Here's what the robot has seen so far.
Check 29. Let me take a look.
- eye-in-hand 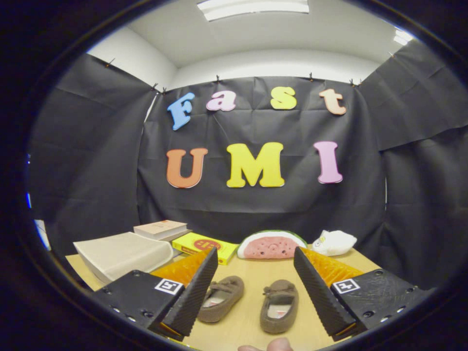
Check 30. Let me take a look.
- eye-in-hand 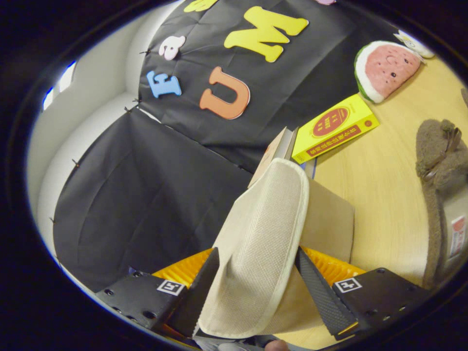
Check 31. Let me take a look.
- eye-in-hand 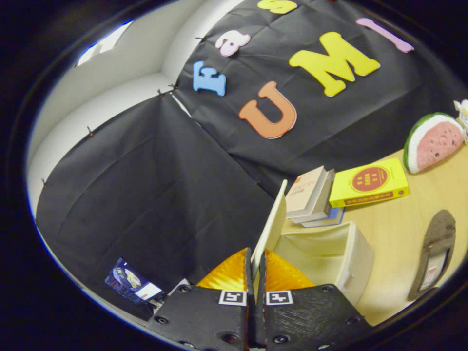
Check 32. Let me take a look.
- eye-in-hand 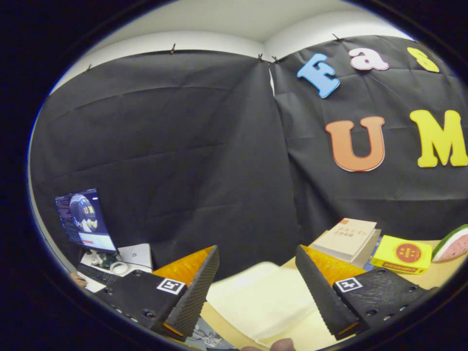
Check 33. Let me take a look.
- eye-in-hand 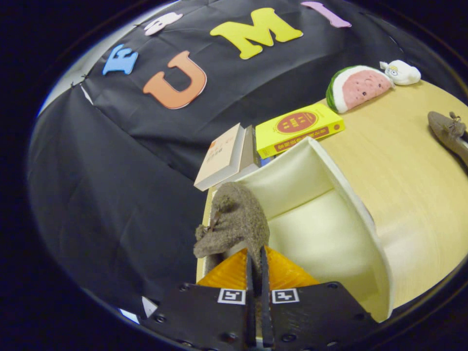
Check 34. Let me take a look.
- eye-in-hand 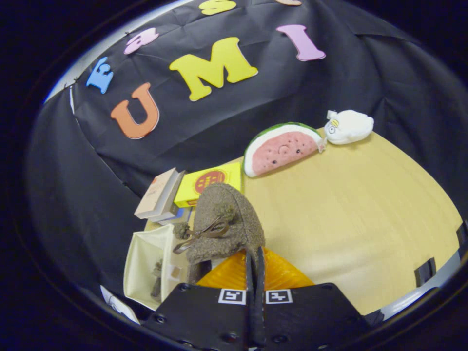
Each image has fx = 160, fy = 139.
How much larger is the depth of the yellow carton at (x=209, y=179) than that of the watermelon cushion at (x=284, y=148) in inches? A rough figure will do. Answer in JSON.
{"estimate_in": 4}
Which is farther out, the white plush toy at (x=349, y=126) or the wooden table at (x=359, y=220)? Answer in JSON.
{"estimate": "white plush toy"}
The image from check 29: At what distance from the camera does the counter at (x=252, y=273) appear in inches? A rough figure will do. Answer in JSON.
{"estimate_in": 18}
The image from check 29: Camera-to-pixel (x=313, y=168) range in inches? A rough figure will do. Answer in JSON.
{"estimate_in": 34}
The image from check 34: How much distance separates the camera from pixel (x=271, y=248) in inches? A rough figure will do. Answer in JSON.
{"estimate_in": 13}
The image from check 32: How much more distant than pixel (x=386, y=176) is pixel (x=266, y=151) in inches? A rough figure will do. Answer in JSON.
{"estimate_in": 17}
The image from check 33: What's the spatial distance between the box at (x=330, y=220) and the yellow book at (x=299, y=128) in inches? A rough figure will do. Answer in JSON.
{"estimate_in": 12}
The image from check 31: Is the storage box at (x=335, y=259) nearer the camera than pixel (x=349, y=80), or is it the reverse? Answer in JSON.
{"estimate": "storage box at (x=335, y=259)"}
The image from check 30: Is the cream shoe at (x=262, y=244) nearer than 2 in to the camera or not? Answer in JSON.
{"estimate": false}
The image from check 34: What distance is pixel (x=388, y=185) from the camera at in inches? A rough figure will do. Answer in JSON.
{"estimate_in": 11}
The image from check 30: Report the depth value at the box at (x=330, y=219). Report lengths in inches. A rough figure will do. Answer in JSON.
{"estimate_in": 7}
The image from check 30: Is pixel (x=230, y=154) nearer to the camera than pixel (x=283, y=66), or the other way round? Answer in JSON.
{"estimate": "pixel (x=283, y=66)"}
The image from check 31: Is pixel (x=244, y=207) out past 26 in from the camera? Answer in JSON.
{"estimate": true}
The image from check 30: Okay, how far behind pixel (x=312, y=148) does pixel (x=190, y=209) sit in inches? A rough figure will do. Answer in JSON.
{"estimate_in": 24}
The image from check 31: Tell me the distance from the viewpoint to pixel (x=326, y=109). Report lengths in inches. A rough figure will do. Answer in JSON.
{"estimate_in": 23}
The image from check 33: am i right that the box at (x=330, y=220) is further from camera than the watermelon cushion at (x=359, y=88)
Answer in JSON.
{"estimate": false}
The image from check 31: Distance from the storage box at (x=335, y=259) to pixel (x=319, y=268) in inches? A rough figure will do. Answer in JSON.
{"estimate_in": 2}
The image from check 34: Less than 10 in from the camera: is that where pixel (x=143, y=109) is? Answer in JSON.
{"estimate": false}
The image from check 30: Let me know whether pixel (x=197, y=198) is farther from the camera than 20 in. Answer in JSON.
{"estimate": true}
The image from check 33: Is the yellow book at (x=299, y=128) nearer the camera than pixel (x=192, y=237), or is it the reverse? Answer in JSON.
{"estimate": "yellow book at (x=299, y=128)"}
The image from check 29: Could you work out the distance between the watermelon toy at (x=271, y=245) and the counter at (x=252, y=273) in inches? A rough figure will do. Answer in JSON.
{"estimate_in": 6}
